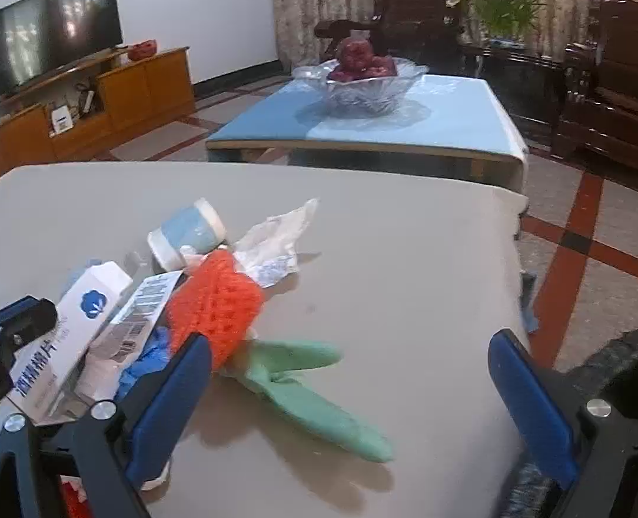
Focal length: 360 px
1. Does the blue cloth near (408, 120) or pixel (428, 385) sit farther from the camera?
the blue cloth near (408, 120)
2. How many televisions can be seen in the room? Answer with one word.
One
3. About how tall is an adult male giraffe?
Around five to six metres
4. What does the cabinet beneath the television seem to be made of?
It seems to be made of wood.
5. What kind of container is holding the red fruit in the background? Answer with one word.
Bowl
